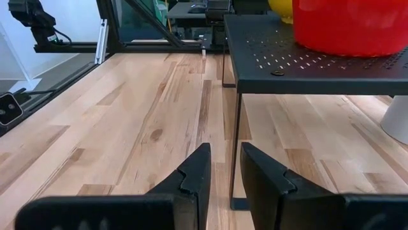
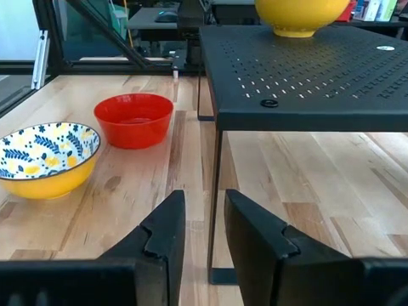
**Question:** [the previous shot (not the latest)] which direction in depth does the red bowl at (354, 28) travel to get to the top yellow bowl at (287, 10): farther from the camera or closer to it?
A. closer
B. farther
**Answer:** B

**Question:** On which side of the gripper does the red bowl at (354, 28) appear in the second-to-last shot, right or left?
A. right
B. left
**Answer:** A

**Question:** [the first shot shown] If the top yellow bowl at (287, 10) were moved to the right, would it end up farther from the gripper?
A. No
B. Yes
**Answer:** B

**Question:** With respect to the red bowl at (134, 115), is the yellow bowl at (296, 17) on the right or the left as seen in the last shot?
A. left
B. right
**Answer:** B

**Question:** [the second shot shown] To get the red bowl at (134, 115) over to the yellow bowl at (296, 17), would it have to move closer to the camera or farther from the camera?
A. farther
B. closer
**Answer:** B

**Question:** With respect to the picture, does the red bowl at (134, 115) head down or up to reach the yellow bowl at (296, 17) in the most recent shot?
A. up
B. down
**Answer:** A

